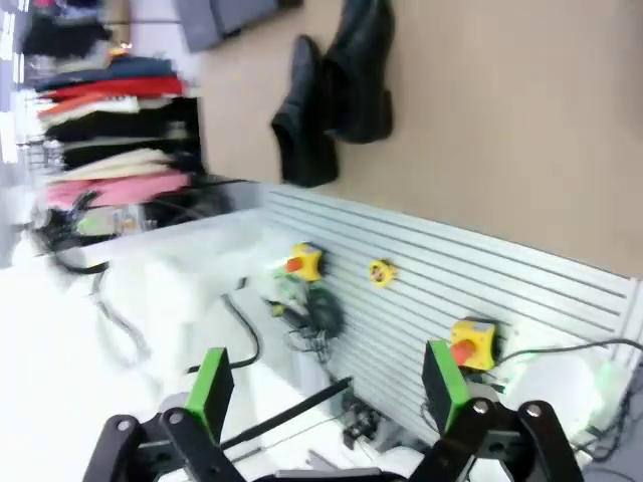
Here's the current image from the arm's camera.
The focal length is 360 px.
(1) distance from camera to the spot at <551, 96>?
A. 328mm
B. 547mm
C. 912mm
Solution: A
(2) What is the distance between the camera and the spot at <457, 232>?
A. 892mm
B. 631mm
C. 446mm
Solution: B
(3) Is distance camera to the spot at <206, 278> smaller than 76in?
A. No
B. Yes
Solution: B
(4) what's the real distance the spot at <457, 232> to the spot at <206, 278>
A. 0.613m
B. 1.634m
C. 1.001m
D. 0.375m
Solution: A
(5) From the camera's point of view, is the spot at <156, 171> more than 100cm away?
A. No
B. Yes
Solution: B
